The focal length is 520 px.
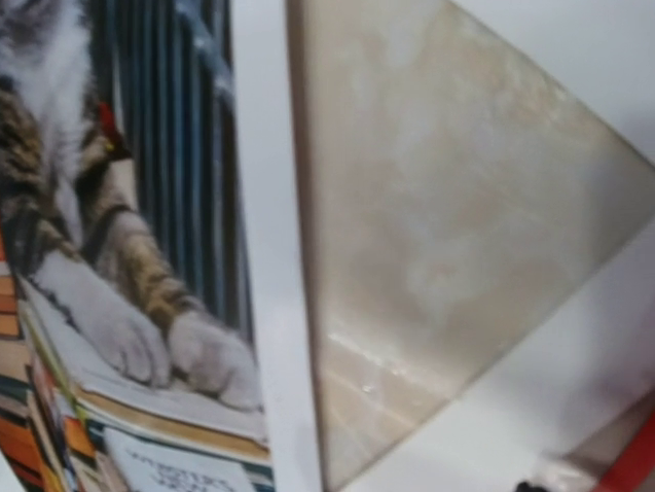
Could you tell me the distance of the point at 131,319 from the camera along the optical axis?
16.6 centimetres

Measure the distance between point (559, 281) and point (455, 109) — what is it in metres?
0.041

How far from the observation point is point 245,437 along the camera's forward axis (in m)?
0.148

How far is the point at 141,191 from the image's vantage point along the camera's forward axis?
0.498 feet

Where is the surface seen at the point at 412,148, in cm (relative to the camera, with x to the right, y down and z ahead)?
(1.8, -2.1, 11.1)

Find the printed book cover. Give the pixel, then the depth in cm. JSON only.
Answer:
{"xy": [174, 462], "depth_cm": 16.9}

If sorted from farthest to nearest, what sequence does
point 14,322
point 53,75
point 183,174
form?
point 14,322 > point 53,75 > point 183,174

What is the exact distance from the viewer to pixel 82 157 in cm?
16.7

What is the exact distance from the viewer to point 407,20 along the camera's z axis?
0.106 meters

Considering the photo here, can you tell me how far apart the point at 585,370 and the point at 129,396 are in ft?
0.481

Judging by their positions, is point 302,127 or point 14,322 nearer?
point 302,127

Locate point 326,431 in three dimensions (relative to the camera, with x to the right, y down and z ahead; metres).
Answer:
(0.000, 0.049, 0.135)

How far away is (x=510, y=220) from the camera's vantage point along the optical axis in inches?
4.03

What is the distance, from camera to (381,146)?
0.114 m

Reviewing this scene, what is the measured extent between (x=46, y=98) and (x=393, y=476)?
0.172 m

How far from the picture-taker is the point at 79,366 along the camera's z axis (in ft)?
0.626

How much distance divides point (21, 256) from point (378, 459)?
0.172 meters

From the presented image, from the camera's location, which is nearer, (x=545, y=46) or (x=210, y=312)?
(x=545, y=46)
